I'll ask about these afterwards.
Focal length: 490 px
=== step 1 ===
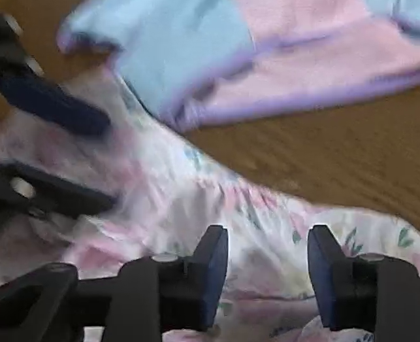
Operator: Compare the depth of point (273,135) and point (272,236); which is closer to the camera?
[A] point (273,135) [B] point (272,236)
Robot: [B] point (272,236)
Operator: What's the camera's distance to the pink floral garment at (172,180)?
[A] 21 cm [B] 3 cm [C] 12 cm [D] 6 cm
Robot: [A] 21 cm
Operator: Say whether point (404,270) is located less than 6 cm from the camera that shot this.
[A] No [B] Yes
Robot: [A] No
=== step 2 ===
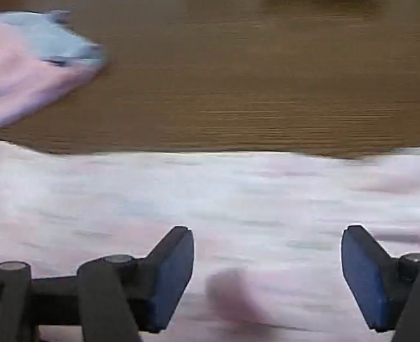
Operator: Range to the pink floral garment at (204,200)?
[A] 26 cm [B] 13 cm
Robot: [A] 26 cm
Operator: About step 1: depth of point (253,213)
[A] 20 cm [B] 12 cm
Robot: [A] 20 cm
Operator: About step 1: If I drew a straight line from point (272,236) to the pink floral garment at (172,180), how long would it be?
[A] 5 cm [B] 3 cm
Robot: [A] 5 cm
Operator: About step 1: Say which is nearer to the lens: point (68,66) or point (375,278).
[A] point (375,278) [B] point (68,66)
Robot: [A] point (375,278)
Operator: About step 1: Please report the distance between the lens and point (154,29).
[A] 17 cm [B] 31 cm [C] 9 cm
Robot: [B] 31 cm
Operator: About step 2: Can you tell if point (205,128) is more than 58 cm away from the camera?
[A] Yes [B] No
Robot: [B] No
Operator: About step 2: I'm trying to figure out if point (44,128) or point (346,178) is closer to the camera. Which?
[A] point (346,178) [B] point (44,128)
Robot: [A] point (346,178)
